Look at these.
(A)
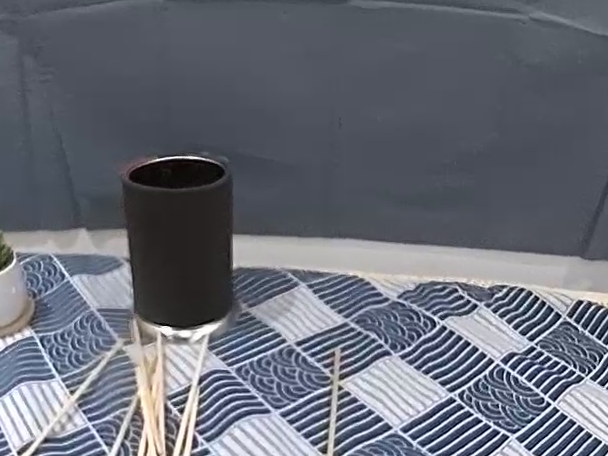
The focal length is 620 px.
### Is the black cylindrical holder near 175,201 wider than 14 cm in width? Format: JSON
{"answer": false}

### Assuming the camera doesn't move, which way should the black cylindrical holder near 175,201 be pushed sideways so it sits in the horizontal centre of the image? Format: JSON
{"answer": "right"}

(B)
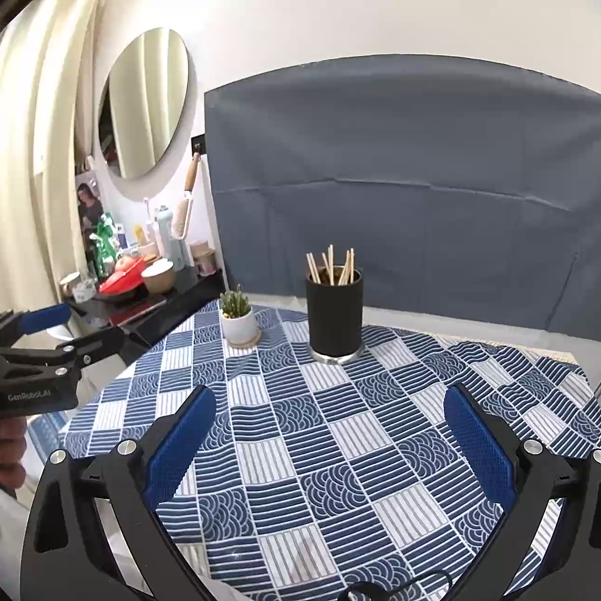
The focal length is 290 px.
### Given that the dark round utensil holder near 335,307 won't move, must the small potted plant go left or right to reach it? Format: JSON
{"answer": "right"}

